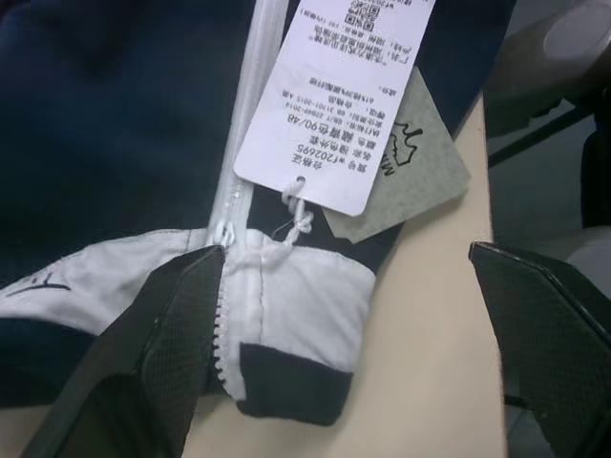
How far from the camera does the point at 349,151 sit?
0.147 meters

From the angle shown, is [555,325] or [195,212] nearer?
[555,325]

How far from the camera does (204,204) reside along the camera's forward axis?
0.141m

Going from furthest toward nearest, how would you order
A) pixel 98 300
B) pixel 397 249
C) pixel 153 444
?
pixel 397 249 > pixel 98 300 > pixel 153 444

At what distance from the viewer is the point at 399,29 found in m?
0.156

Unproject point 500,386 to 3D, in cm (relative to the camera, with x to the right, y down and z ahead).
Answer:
(7.3, 5.8, 13.9)

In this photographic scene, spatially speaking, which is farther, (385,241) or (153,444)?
(385,241)

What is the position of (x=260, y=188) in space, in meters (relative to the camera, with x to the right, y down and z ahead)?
(-0.017, -0.016, 0.142)

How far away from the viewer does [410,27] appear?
6.19 inches

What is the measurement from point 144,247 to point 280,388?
66 millimetres

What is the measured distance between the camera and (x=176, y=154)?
0.142m

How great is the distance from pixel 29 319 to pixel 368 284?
109mm

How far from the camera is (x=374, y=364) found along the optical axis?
154 millimetres

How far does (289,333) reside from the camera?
12.5cm

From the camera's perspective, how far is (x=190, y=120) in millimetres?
146

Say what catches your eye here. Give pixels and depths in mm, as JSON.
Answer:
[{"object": "zipper", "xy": [232, 305], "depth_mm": 126}]

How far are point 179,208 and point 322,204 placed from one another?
5.3 centimetres
